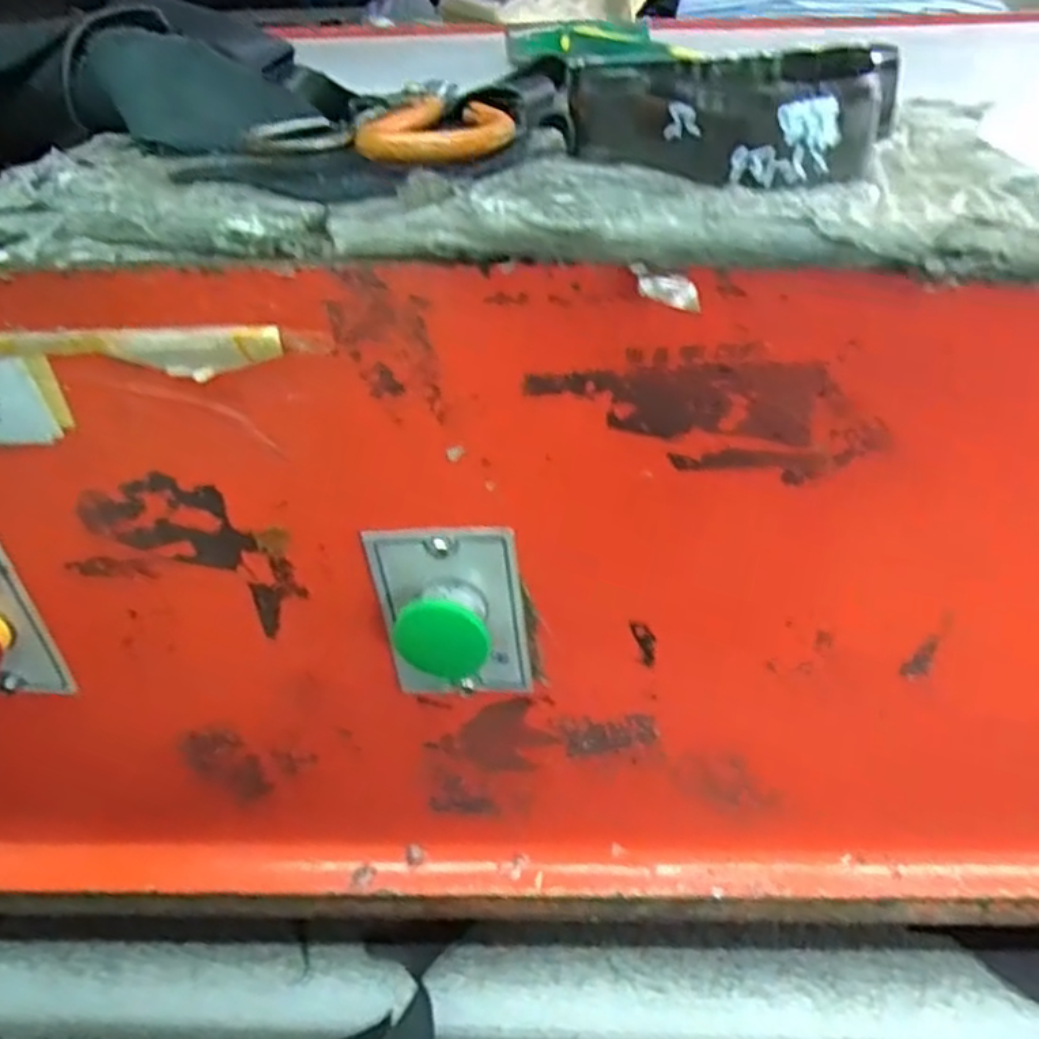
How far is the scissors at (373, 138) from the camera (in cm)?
35.0
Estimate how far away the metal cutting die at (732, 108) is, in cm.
34.8
